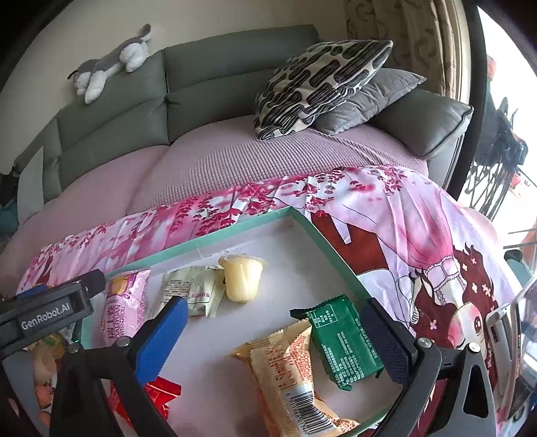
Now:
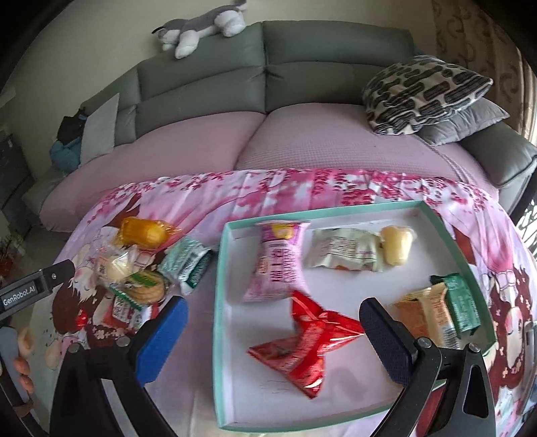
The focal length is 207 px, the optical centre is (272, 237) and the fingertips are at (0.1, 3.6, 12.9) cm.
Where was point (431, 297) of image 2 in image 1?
[270, 349]
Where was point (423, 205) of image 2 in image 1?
[294, 212]
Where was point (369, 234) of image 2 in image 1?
[208, 270]
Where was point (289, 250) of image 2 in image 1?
[119, 306]
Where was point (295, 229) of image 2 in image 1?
[130, 281]
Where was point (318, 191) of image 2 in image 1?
[175, 227]
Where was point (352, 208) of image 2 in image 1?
[199, 240]
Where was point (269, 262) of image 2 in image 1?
[106, 319]
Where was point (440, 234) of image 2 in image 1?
[318, 245]
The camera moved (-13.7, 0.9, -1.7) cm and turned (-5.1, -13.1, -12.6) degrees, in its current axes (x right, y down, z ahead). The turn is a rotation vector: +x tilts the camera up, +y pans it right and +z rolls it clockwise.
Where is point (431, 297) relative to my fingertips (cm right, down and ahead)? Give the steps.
In image 1: (270, 349)
Lens distortion: too large to triangulate
Depth ≈ 14.6 cm
Right of the camera ≈ 15.0 cm
Down from the camera ≈ 5.6 cm
From the fingertips = (right, down, depth) - fingertips = (15.0, 5.6, 14.6) - (0.1, 3.6, 12.9) = (14.9, 2.0, 1.7) cm
Between the fingers? no
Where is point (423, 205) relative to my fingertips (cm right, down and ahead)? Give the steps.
In image 1: (294, 212)
Lens distortion: too large to triangulate
Depth ≈ 24.5 cm
Right of the camera ≈ 22.6 cm
Down from the camera ≈ -4.7 cm
From the fingertips = (right, down, depth) - fingertips = (22.6, -4.7, 24.5) - (0.1, 3.6, 12.9) = (22.5, -8.3, 11.6) cm
Between the fingers? no
